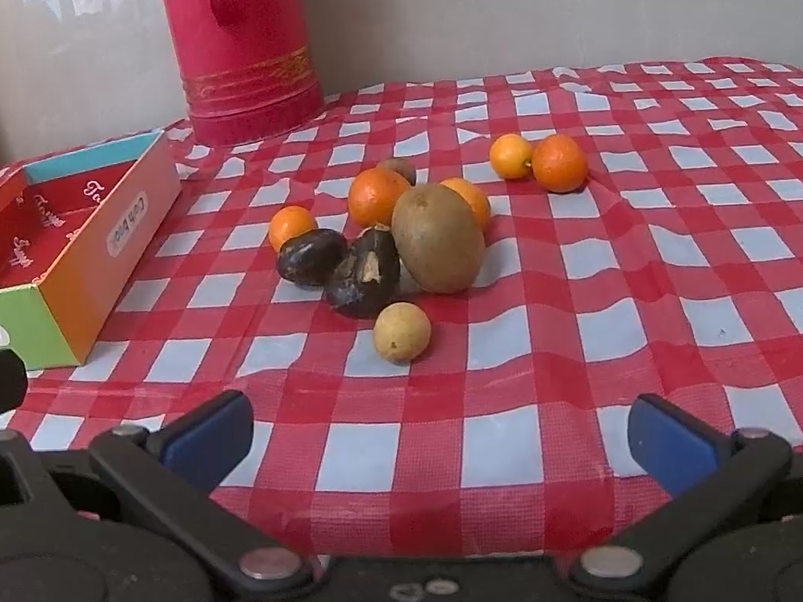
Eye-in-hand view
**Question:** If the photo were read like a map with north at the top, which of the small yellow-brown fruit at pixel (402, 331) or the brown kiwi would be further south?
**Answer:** the small yellow-brown fruit

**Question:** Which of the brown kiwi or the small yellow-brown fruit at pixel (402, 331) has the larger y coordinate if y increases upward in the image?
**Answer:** the brown kiwi

